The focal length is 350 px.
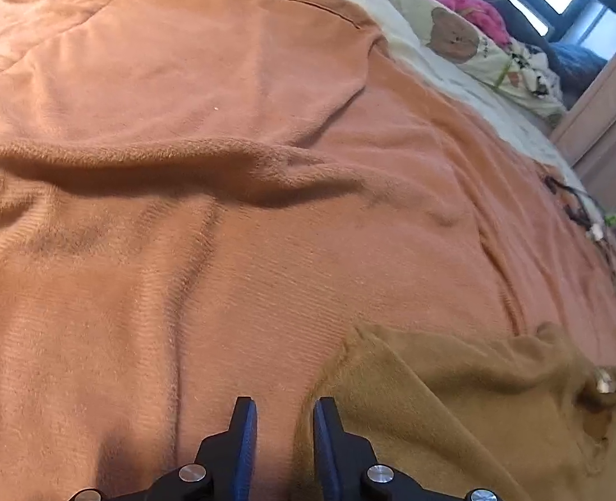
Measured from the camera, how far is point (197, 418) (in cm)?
9.5

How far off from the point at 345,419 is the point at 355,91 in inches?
10.62

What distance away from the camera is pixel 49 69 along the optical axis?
15.7 cm

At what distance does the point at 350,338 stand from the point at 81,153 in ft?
0.42

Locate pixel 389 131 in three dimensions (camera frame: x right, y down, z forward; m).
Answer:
(0.066, -0.098, 0.265)

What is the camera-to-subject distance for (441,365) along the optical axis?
0.14 m

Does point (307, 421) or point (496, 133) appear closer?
point (307, 421)

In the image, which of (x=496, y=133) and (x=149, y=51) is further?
(x=496, y=133)

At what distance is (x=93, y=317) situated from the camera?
0.321ft

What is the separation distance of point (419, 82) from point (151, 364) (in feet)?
1.31

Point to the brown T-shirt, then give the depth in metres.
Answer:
[473, 394], 0.141 metres

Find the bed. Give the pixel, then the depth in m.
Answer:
(109,264), 0.111 m

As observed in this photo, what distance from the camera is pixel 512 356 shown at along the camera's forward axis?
155mm

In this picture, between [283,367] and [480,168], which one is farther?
[480,168]

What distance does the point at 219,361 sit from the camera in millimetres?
108

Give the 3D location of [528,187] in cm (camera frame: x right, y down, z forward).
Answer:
(25.3, -8.4, 33.8)

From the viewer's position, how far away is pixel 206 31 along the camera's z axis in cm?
25.6

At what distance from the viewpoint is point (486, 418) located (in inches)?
5.43

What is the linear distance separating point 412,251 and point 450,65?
3.044ft
